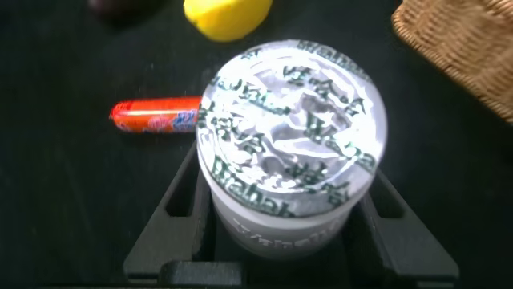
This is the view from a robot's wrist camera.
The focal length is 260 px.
Which way, left or right, would the orange sausage travel in the picture if someone kicked it straight away from the foil cap seen at (291, 129)?
1. right 2. left
2
To move the view from the orange sausage over to the foil cap seen at (291, 129), should the camera pan right or left?
1. left 2. right
2
If a photographer sorted just the orange sausage and the foil cap seen at (291, 129) into near and far layers, would the foil cap seen at (291, 129) go in the background or the foreground?
1. the background 2. the foreground
2
Would it be accurate to say the orange sausage is farther from the camera than the foil cap seen at (291, 129)?
1. no 2. yes
2
